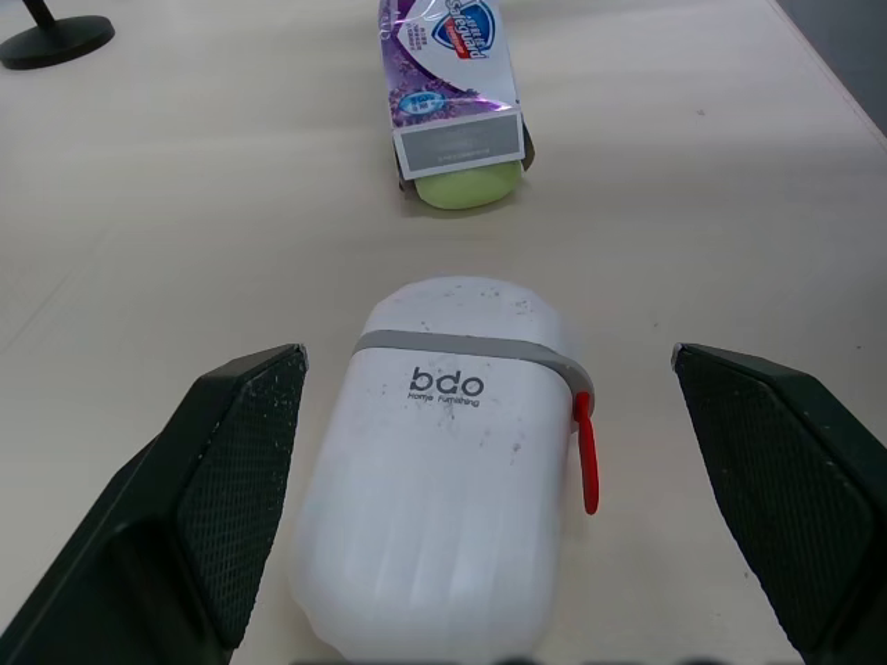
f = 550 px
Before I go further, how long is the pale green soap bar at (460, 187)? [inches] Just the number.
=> 1.9
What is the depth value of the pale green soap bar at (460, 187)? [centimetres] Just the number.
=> 25.1
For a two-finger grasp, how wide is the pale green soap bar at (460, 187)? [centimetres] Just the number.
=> 1.7
